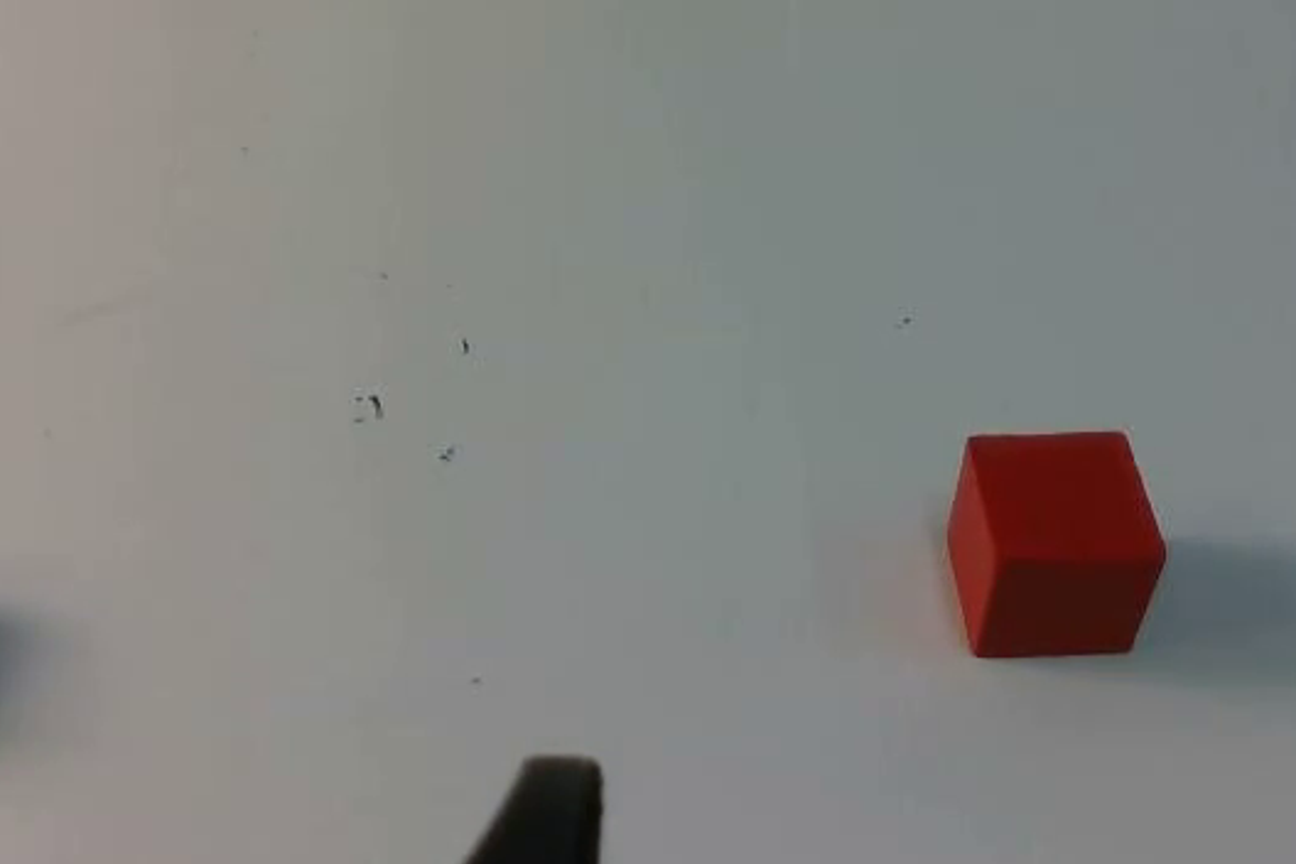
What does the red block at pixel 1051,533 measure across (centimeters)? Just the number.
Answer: 6.8
